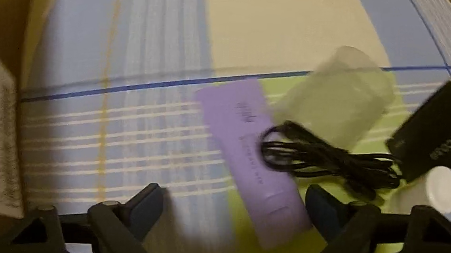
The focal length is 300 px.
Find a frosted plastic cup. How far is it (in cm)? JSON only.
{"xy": [339, 101], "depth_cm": 19.7}
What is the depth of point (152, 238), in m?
0.15
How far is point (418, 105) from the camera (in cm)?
20.2
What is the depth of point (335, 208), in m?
0.11
